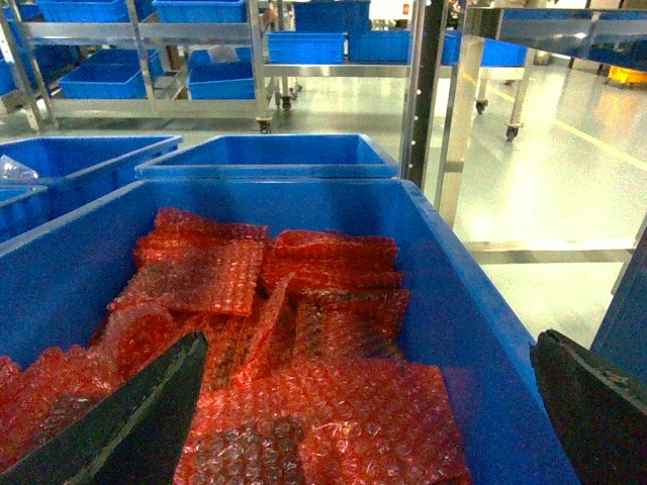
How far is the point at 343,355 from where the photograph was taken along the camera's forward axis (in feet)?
1.127

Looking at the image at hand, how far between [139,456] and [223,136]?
907mm

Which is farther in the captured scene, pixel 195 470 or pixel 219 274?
pixel 219 274

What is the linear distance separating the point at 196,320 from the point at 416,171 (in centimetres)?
57.2

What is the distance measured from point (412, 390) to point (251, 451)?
4.16 inches

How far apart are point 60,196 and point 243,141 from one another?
0.483m

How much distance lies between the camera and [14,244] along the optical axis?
1.001 ft

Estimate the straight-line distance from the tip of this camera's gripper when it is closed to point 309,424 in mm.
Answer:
151

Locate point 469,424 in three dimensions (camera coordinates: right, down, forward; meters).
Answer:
(0.079, 0.098, 0.228)

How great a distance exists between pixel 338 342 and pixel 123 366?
0.556 feet

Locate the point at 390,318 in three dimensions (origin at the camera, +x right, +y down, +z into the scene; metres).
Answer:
(0.064, 0.070, 0.426)

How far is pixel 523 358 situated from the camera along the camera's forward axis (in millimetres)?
185

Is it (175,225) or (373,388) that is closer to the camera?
(373,388)

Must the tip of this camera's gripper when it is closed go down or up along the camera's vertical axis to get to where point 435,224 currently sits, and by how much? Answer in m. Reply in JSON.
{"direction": "up", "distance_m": 0.047}

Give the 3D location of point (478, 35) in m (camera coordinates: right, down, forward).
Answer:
(0.229, -0.335, 0.622)

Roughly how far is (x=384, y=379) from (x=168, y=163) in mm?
484

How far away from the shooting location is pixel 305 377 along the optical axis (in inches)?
10.46

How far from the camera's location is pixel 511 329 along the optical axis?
0.205 metres

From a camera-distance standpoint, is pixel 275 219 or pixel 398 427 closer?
pixel 398 427

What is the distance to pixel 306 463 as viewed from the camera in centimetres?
21.3

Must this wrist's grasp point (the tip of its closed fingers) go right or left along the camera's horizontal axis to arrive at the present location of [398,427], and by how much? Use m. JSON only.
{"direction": "right", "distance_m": 0.030}

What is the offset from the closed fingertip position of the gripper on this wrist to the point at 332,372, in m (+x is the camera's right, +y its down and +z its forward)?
(-0.008, 0.057, 0.168)

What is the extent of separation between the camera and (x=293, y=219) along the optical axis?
0.525 meters

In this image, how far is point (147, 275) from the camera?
1.377ft

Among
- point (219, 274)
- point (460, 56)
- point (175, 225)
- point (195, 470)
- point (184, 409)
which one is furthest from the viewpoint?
point (460, 56)

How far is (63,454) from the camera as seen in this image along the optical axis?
6.1 cm

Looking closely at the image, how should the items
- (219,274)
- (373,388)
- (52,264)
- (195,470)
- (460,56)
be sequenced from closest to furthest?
(195,470) → (373,388) → (52,264) → (219,274) → (460,56)
